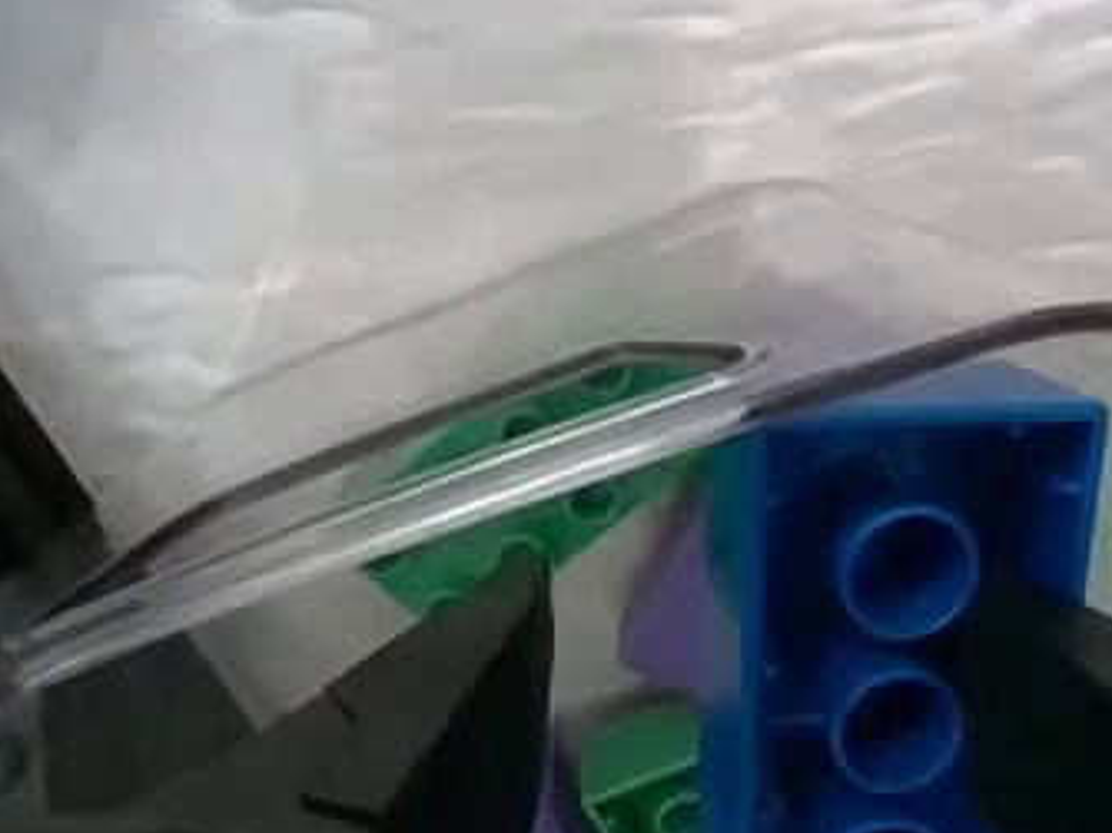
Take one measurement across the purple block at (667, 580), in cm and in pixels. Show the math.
True span ≈ 3.4 cm
Edge pixels: (656, 681), (676, 503)
Span in pixels = √((676 − 656)² + (681 − 503)²) = 179 px
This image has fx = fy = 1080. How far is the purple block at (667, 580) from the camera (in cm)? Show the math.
Depth = focal length × true span / span in pixels = 1080 × 3.4 / 179 = 20.5 cm
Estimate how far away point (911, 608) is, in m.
0.096
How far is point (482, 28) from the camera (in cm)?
17.3
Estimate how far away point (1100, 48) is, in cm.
18.0
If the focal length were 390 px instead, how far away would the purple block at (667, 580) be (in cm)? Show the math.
Depth = focal length × true span / span in pixels = 390 × 3.4 / 179 = 7.4 cm
